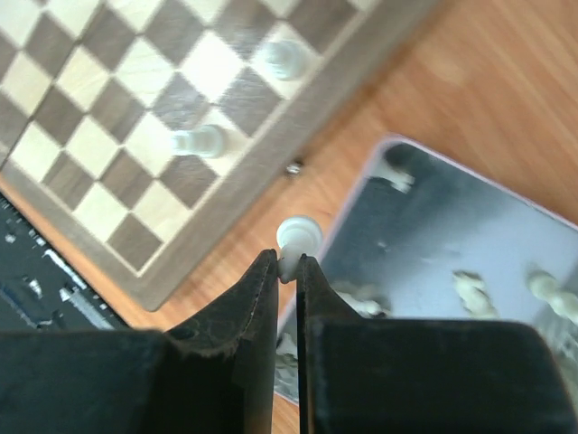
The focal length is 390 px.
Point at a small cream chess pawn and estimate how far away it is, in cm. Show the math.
Location: (200, 142)
Opposite edges: (199, 127), (199, 156)
Apparent span = 156 − 127 = 29 px
Actual span ≈ 1.7 cm
Distance from the camera = focal length × actual span / apparent span = 390 × 1.7 / 29 = 22.9 cm
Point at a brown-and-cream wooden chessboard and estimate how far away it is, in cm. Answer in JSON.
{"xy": [72, 81], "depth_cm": 24.0}
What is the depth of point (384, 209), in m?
0.25
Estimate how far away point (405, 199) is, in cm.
24.3
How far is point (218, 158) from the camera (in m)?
0.24
